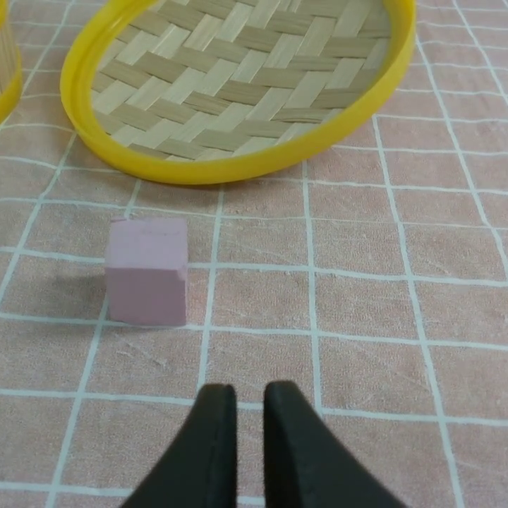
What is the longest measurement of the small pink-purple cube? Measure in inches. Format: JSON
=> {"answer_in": 1.9}
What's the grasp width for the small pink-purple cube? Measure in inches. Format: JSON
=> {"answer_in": 1.3}
